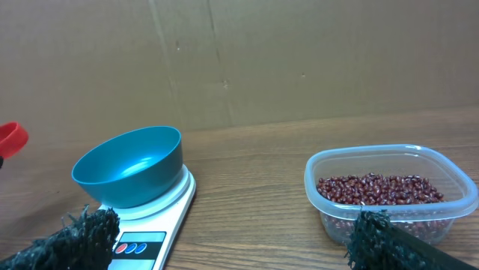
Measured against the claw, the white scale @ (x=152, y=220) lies left.
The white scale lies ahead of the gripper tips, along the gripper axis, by 19 centimetres.
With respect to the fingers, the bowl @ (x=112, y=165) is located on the left.
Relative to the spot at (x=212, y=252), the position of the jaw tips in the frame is higher.
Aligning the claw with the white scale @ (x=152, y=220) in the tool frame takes 12 centimetres left and 18 centimetres down.
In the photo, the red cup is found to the left of the gripper.
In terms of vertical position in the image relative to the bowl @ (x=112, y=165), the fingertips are further down.
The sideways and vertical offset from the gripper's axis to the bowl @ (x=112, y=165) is 23 centimetres left and 16 centimetres down.
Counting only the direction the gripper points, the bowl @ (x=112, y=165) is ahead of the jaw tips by 30 centimetres.
